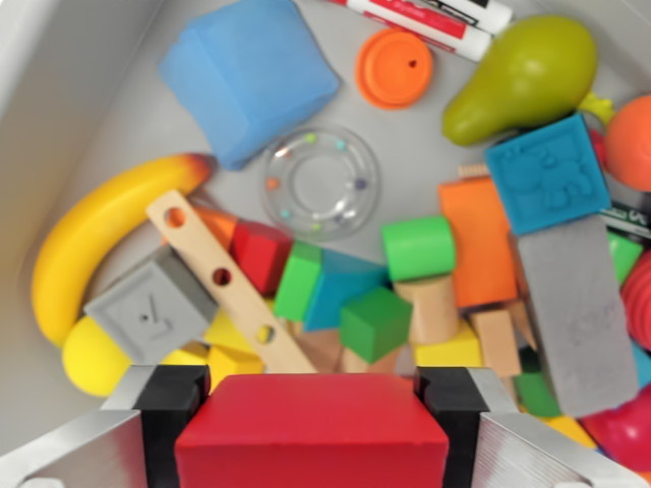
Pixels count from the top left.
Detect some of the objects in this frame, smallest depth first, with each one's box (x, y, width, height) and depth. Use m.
1. green toy pear: [442, 15, 156, 130], 0.294 m
2. blue cube: [485, 114, 125, 121], 0.296 m
3. gray rectangular block: [515, 216, 123, 201], 0.315 m
4. gray rectangular block: [84, 246, 134, 118], 0.316 m
5. orange plastic cap: [356, 29, 77, 81], 0.320 m
6. red marker: [330, 0, 162, 62], 0.328 m
7. yellow toy banana: [32, 155, 179, 192], 0.349 m
8. wooden strip with holes: [147, 191, 169, 182], 0.349 m
9. orange wooden block: [195, 206, 43, 44], 0.355 m
10. orange wooden block: [470, 310, 52, 68], 0.357 m
11. orange wooden block: [394, 276, 65, 69], 0.360 m
12. orange wooden block: [438, 178, 80, 129], 0.369 m
13. orange wooden block: [506, 299, 31, 52], 0.379 m
14. orange wooden block: [295, 329, 48, 45], 0.381 m
15. orange wooden block: [340, 348, 62, 25], 0.388 m

